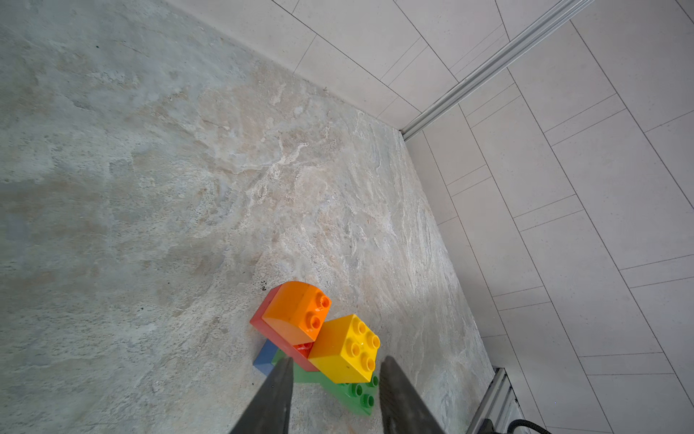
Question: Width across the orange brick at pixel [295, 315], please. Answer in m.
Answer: 0.040

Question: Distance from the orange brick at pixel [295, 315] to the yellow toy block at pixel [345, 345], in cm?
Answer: 3.9

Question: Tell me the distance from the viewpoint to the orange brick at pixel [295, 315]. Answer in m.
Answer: 0.160

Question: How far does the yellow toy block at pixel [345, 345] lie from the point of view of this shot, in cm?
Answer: 16.3

